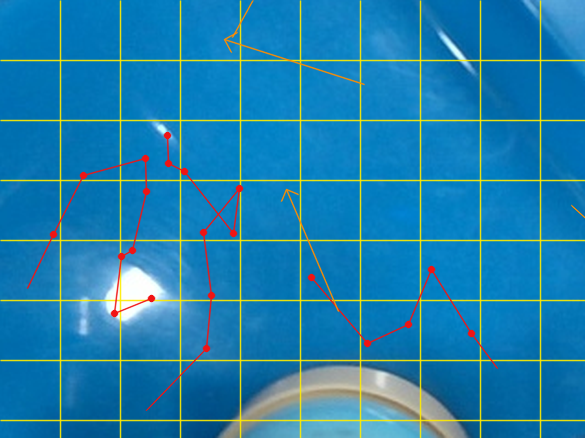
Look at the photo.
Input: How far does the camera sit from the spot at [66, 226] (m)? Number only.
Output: 0.173
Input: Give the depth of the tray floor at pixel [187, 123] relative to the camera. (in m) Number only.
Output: 0.167
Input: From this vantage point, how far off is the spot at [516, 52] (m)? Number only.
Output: 0.138
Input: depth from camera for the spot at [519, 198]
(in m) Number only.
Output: 0.154
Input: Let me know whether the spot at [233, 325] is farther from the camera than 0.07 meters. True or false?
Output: true
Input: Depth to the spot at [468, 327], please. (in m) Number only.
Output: 0.157
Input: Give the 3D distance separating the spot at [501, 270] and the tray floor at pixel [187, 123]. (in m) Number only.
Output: 0.078
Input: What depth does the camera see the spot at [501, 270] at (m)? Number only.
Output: 0.155
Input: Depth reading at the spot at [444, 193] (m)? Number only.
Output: 0.157
